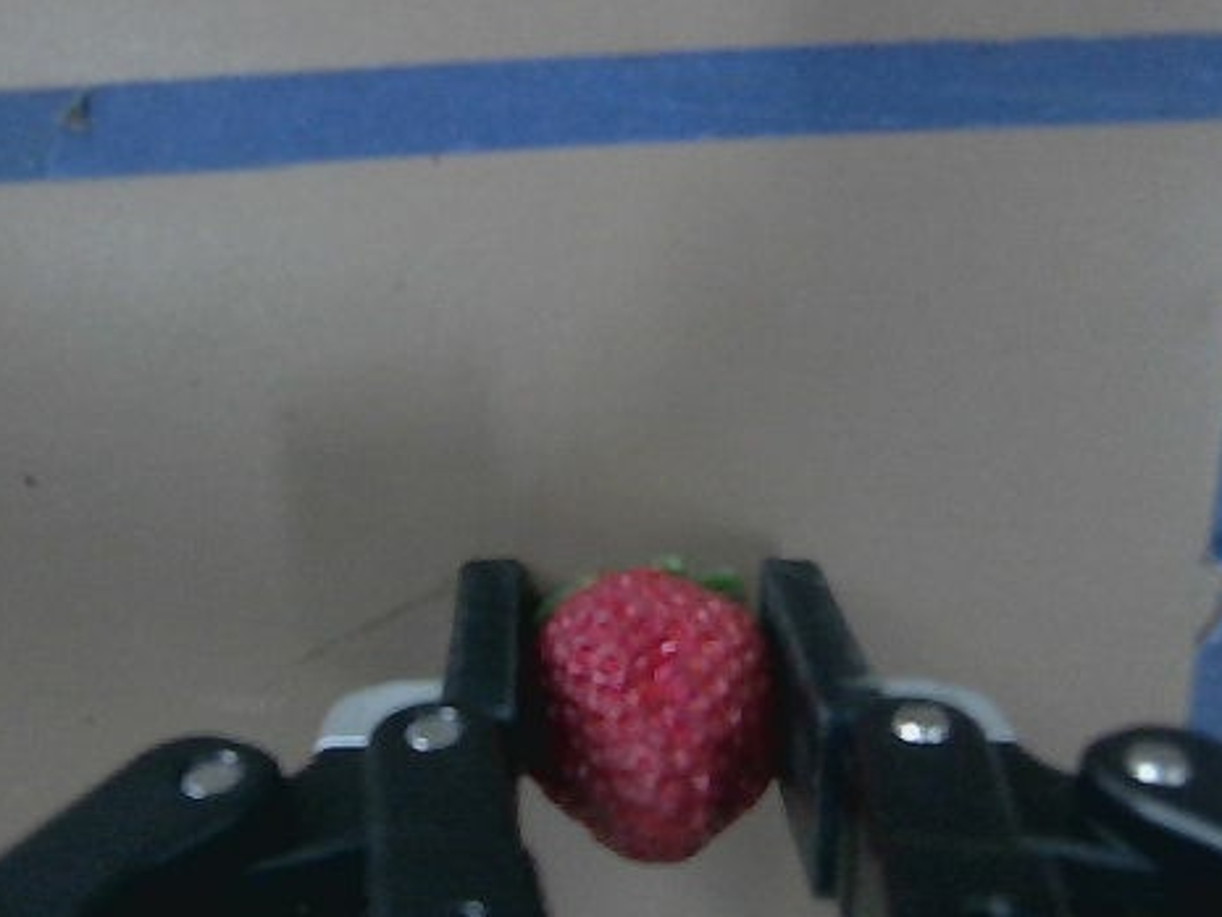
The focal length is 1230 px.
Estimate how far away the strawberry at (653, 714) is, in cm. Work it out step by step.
Physical size ≈ 3.2 cm
Edge pixels: (653, 568), (653, 860)
Size in pixels = 860 - 568 = 292 px
Depth = focal length · physical size / size in pixels = 1230 · 3.2 / 292 = 13.5 cm
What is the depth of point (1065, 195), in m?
0.143
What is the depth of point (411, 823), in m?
0.095
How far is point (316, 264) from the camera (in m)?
0.139
